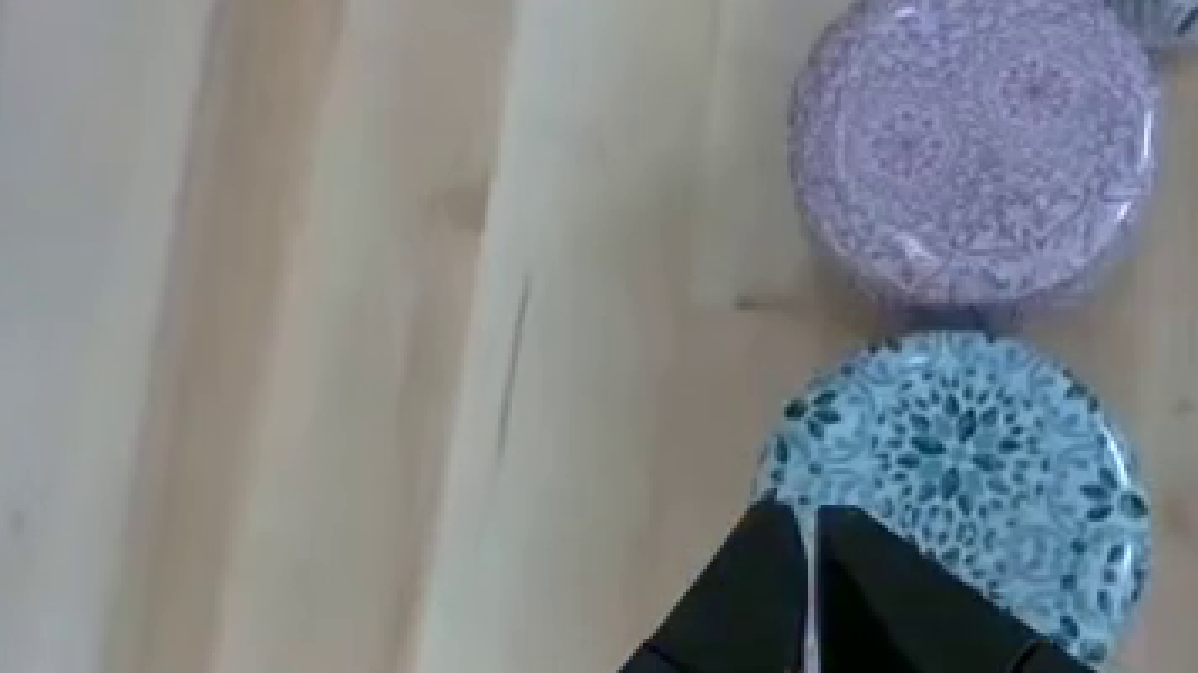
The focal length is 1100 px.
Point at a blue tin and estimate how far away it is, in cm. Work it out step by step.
Position in the image: (957, 466)
Opposite edges: (802, 394), (1148, 543)
Size in pixels = sqrt((1148 - 802)**2 + (543 - 394)**2) = 377 px
Real size ~ 5.7 cm
Depth = focal length * real size / size in pixels = 1100 * 5.7 / 377 = 16.6 cm
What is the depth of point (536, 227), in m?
0.234
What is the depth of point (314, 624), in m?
0.223
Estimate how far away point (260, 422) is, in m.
0.235
